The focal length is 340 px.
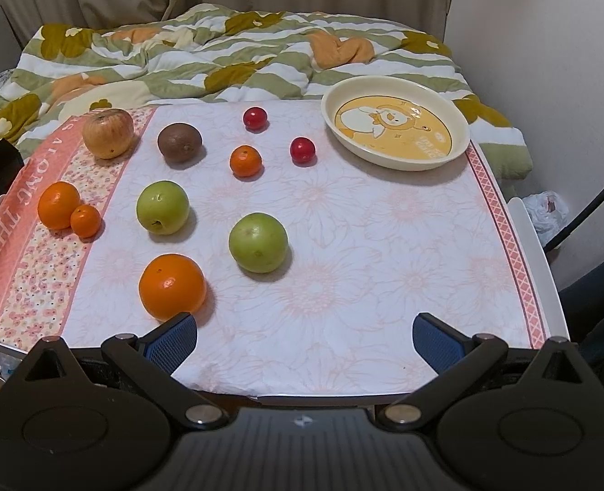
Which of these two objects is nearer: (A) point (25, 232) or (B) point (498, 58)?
(A) point (25, 232)

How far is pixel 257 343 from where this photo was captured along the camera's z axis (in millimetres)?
274

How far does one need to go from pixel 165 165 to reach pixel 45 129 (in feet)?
2.252

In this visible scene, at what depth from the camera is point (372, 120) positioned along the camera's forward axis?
436 millimetres

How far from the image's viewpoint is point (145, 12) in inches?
44.61

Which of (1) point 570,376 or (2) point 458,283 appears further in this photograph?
(2) point 458,283

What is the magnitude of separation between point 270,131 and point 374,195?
164mm

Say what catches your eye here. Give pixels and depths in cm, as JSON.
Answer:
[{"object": "yellowish apple", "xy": [109, 133], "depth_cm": 36.0}, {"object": "kiwi", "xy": [179, 143], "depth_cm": 36.8}, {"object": "big orange", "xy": [172, 288], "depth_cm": 25.4}, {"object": "small mandarin", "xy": [86, 220], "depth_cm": 31.3}]

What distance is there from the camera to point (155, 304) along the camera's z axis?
0.252 metres

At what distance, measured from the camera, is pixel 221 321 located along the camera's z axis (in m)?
0.284

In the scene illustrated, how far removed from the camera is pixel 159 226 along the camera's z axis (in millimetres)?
311

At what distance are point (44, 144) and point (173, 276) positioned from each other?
0.391m

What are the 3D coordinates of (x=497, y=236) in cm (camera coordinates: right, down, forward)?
(21.6, -0.9, 33.3)

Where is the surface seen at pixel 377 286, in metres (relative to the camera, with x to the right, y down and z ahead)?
(0.069, 0.037, 0.306)

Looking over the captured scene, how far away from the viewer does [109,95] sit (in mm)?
762

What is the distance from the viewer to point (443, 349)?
0.108m

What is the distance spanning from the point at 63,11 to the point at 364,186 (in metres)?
1.702

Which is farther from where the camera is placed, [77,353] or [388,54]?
[388,54]
